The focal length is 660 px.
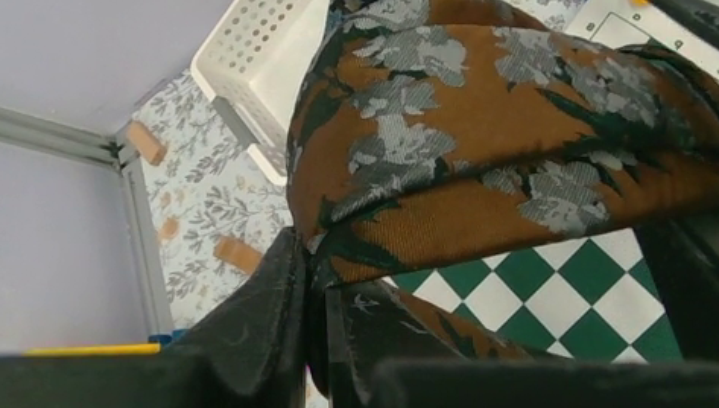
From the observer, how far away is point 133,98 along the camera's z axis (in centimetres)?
84.7

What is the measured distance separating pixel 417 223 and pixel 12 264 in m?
0.73

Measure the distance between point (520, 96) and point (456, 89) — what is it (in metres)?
0.01

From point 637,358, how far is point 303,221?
1.437 ft

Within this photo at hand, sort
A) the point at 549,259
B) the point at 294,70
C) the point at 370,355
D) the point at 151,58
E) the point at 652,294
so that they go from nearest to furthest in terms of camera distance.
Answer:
the point at 370,355
the point at 652,294
the point at 549,259
the point at 294,70
the point at 151,58

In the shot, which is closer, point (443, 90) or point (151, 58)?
point (443, 90)

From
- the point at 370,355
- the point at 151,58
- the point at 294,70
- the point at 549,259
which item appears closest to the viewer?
the point at 370,355

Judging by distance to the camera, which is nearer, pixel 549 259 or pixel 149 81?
pixel 549 259

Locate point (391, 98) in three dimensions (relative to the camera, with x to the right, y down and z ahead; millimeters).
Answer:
(6, -19, 118)

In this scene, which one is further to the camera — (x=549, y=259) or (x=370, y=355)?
(x=549, y=259)

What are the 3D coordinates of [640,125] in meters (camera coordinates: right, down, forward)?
(0.056, -0.016, 0.133)

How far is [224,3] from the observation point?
752 millimetres

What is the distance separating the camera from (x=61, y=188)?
83.2 cm

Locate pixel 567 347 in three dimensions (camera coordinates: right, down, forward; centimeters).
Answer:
(15.8, 10.8, 51.4)

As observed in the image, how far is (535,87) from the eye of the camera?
0.410 feet

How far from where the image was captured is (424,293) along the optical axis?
0.59 m

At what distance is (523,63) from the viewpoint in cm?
12.7

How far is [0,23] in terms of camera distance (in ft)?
2.18

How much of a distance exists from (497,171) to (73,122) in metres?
0.84

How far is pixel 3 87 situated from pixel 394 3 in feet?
2.48

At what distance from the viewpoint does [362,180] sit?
111 mm

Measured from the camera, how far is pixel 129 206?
33.86 inches

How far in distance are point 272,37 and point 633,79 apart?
2.051 feet
